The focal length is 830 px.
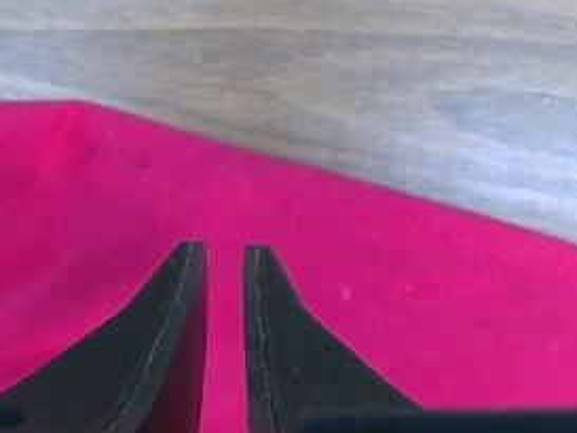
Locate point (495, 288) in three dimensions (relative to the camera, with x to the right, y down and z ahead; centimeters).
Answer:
(5.4, 1.9, 22.1)

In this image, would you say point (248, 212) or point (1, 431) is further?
point (248, 212)

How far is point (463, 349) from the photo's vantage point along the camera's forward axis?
0.223 meters

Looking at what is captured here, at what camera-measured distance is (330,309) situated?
21.7 cm

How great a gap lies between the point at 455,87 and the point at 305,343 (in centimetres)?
13.4

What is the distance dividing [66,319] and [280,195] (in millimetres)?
62

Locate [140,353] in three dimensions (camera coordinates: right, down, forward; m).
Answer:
(-0.017, 0.015, 0.094)

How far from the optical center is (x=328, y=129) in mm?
212

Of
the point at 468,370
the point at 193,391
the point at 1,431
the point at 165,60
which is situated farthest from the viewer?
the point at 468,370

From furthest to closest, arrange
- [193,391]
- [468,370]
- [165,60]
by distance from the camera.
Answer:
1. [468,370]
2. [165,60]
3. [193,391]

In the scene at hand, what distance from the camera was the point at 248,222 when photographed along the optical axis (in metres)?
0.212

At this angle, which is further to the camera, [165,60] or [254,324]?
[165,60]

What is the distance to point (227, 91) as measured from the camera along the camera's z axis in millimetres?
207

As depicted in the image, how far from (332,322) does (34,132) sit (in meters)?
0.090

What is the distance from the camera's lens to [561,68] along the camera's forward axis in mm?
218

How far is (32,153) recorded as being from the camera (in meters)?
0.201

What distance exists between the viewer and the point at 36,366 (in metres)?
0.209

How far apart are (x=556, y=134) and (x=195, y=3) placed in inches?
3.97

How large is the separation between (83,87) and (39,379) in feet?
0.420

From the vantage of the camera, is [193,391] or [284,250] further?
[284,250]

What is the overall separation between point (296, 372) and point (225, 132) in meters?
0.127

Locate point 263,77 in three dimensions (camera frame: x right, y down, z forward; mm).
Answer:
(-7, -35, 208)

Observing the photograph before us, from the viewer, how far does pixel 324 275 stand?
0.708 feet
